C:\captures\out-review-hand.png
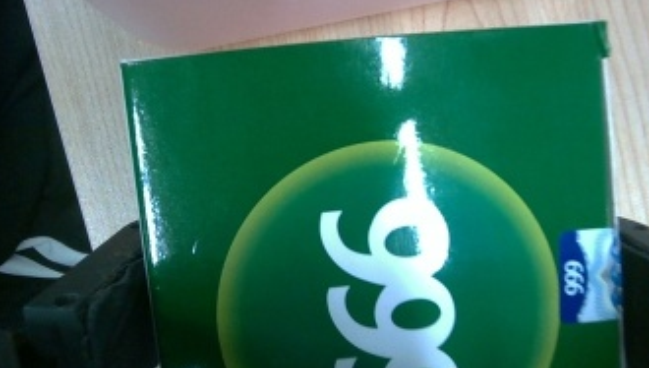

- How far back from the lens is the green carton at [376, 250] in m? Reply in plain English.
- I'd say 0.062 m.
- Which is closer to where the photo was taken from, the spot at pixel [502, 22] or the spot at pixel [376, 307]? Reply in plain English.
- Going with the spot at pixel [376, 307].
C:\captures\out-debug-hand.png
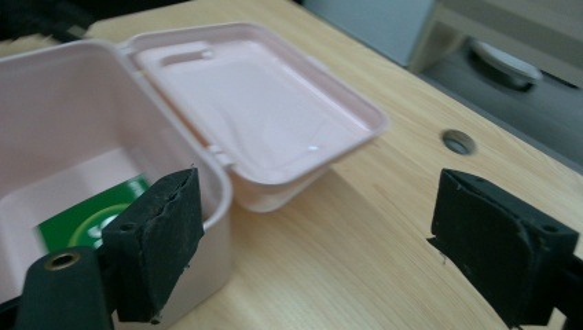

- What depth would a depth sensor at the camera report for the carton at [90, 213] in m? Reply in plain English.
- 0.262 m or so.
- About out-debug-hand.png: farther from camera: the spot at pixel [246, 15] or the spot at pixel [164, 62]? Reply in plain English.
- The more distant is the spot at pixel [246, 15].
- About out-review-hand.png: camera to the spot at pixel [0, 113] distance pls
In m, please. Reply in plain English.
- 0.192 m, roughly.
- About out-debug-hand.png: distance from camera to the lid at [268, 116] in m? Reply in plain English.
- Depth: 0.284 m.
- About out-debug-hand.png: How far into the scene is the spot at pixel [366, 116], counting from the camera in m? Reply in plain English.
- It's roughly 0.287 m from the lens.
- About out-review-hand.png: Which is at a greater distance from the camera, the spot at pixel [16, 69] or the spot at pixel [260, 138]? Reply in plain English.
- The spot at pixel [16, 69] sits farther back.
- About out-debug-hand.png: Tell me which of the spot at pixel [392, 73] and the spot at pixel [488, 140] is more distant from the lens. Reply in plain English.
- The spot at pixel [392, 73], it's more distant.
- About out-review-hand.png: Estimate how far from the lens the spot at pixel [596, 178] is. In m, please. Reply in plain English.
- Looks like 0.066 m.
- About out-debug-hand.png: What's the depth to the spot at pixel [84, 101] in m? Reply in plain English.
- The depth is 0.286 m.
